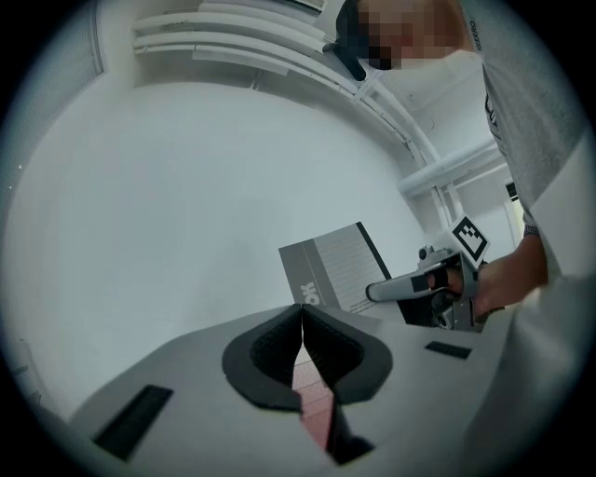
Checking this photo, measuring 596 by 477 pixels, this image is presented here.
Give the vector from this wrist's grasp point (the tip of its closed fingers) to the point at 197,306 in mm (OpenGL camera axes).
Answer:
(-361, -194, -289)

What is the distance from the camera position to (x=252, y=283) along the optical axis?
1.695 ft

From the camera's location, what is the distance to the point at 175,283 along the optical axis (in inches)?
15.08

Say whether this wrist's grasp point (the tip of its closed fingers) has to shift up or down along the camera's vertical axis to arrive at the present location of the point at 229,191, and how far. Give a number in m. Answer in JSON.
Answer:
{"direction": "up", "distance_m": 0.246}

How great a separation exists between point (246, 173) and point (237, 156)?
0.12 m

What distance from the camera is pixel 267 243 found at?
23.10 inches

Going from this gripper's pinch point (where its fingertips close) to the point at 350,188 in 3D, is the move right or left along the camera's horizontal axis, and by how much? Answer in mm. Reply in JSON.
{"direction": "right", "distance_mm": 358}

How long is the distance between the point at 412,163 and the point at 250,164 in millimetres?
2002

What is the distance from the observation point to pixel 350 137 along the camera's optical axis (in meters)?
1.17

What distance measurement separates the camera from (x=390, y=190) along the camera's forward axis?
4.065 ft

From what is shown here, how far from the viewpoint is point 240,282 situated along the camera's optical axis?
49.6cm

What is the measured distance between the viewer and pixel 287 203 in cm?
68.0

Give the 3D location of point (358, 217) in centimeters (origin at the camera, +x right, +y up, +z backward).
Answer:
(39.5, 12.1, -89.8)

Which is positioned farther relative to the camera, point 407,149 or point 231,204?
point 407,149

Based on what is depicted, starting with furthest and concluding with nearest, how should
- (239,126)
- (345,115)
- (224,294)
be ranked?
(345,115) → (239,126) → (224,294)

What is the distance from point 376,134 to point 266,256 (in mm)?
2124

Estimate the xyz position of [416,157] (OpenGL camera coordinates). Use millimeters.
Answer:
(1431, 946, -1285)

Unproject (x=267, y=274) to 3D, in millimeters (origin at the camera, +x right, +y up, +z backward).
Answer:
(-128, -158, -553)

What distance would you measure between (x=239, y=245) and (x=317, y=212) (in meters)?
0.43

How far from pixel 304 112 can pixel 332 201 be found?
88.9 centimetres

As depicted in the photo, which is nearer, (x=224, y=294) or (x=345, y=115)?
(x=224, y=294)

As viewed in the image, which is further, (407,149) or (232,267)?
(407,149)

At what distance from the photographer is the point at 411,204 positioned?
1.42 meters

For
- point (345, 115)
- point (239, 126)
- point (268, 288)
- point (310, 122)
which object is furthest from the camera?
point (345, 115)

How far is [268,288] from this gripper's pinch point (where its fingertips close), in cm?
47.7

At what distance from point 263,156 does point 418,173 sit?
153.9cm

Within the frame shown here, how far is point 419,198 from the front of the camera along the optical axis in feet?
4.89
